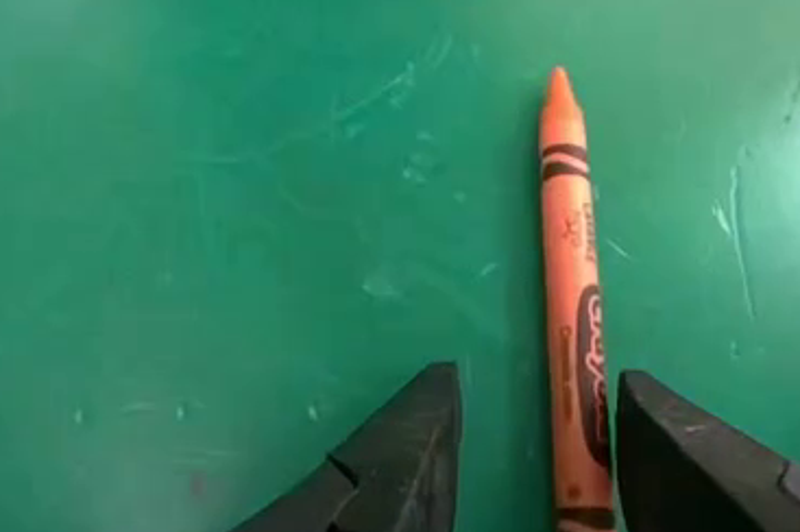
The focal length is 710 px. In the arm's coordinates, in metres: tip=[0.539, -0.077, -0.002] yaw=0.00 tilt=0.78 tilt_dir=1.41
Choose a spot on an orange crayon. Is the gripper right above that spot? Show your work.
Orange crayon: pixel (576, 339)
Spot straight below the gripper: (551, 407)
Gap right in the image ≈ 0.002 m
Gap up in the image ≈ 0.008 m
Image right, in the arm's axes = (cos(yaw), sin(yaw)) = (cos(0.00), sin(0.00)) = (1.000, 0.000)
Image up, in the arm's axes = (-sin(yaw), cos(yaw)) = (0.000, 1.000)
Move = gap right × image right + gap up × image up = 0.002 × (1.000, 0.000) + 0.008 × (0.000, 1.000) = (0.002, 0.008) m
Target = tip + move = (0.539, -0.077) + (0.002, 0.008) = (0.541, -0.069) m
Distance to move = √(0.002² + 0.008²) = 0.008 m
Lined up (within 0.02 m)? 0.008 < 0.02, so yes
